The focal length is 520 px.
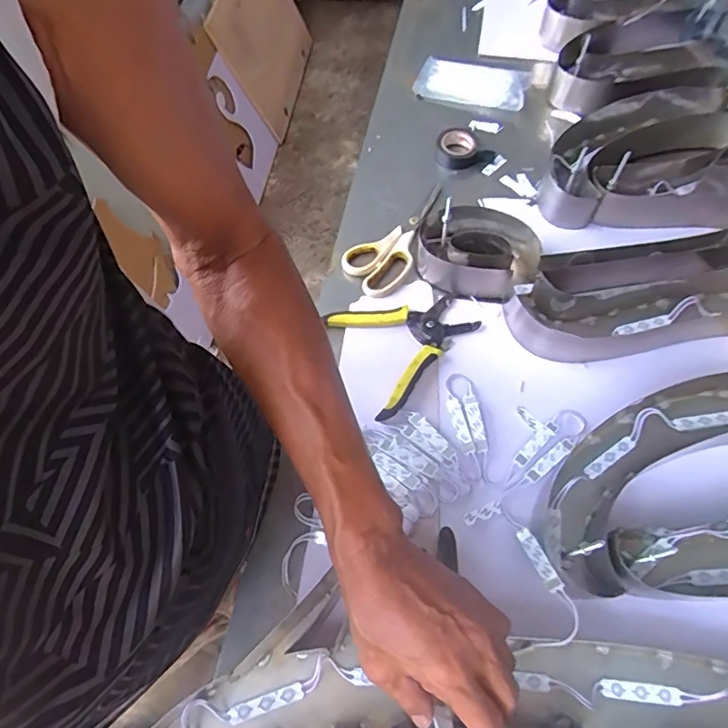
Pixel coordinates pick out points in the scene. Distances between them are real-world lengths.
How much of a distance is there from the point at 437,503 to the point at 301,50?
7.475 ft

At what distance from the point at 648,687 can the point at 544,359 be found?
0.978 feet

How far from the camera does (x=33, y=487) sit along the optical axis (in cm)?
22.1

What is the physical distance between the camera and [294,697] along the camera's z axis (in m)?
0.41

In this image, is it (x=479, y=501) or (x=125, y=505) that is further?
(x=479, y=501)

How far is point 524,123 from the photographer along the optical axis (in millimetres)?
744

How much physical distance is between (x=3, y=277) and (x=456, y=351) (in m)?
0.44

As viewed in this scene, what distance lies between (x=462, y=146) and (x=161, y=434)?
1.938ft

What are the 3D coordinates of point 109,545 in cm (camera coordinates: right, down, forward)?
(-12.0, 8.6, 24.6)

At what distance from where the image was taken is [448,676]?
0.983 ft

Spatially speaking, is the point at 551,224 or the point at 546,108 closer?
the point at 551,224

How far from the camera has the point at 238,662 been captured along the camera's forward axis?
431 millimetres

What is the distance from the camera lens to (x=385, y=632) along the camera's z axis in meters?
0.32

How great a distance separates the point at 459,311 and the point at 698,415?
0.26 meters

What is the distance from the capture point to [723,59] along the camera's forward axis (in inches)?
28.25

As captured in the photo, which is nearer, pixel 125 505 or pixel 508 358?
pixel 125 505

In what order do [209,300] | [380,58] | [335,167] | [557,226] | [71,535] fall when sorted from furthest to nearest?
1. [380,58]
2. [335,167]
3. [557,226]
4. [209,300]
5. [71,535]

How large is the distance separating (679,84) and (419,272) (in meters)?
0.45

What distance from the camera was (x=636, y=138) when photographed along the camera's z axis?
27.42 inches

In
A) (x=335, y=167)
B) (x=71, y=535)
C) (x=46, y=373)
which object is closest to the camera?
(x=46, y=373)

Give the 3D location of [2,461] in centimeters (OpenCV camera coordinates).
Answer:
(-14.2, 3.8, 20.5)

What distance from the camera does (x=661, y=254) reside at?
1.863ft

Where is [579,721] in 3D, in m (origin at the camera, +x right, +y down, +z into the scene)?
(0.167, 0.277, 0.405)
